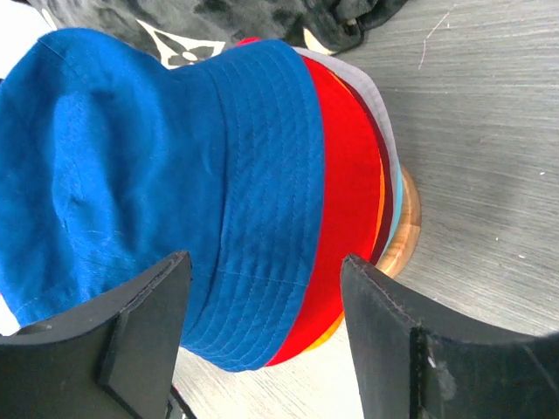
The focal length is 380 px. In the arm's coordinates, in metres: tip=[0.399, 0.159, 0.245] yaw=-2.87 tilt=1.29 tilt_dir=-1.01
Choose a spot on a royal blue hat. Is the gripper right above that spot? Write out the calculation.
Royal blue hat: at (148, 161)
Going straight down, the gripper lands at: (470, 294)
Offset right in the image ≈ -0.043 m
Offset up in the image ≈ 0.047 m
Image right, in the arm's axes = (cos(yaw), sin(yaw)) = (cos(-2.87), sin(-2.87)) = (-0.963, -0.268)
Image up, in the arm's axes = (-sin(yaw), cos(yaw)) = (0.268, -0.963)
Move = offset right · image right + offset up · image up = -0.043 · (-0.963, -0.268) + 0.047 · (0.268, -0.963) = (0.054, -0.034) m
New position = tip + move = (0.399, 0.159) + (0.054, -0.034) = (0.453, 0.125) m
Length of the move = √(0.054² + (-0.034)²) = 0.064 m
Lined up (within 0.02 m)? 0.064 ≥ 0.02, so no
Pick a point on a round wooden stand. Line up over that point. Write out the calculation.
Round wooden stand: at (391, 264)
Going straight down, the gripper lands at: (470, 294)
Offset right in the image ≈ -0.054 m
Offset up in the image ≈ 0.029 m
Image right, in the arm's axes = (cos(yaw), sin(yaw)) = (cos(-2.87), sin(-2.87)) = (-0.963, -0.268)
Image up, in the arm's axes = (-sin(yaw), cos(yaw)) = (0.268, -0.963)
Move = offset right · image right + offset up · image up = -0.054 · (-0.963, -0.268) + 0.029 · (0.268, -0.963) = (0.060, -0.013) m
New position = tip + move = (0.399, 0.159) + (0.060, -0.013) = (0.459, 0.146) m
Length of the move = √(0.060² + (-0.013)²) = 0.061 m
Lined up before moving (within 0.02 m)? 0.061 ≥ 0.02, so no
